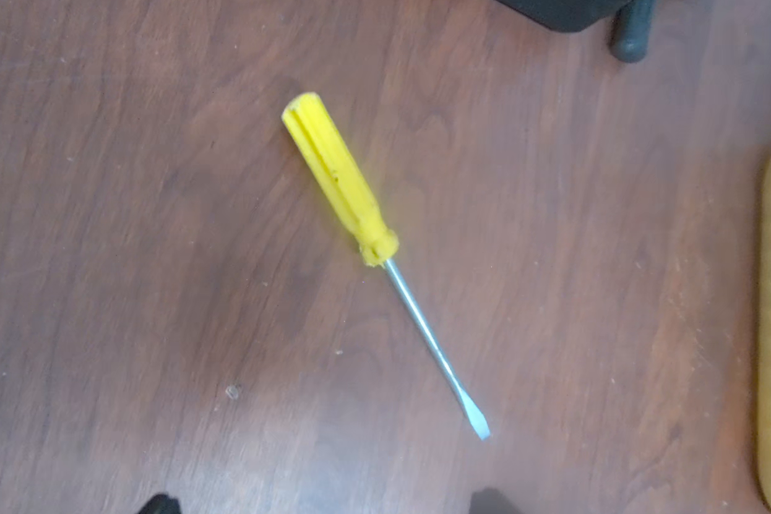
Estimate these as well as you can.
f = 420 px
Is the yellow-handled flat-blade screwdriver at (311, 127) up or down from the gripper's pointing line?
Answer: up
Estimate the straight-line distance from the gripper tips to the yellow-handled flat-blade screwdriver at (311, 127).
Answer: 12.0 cm
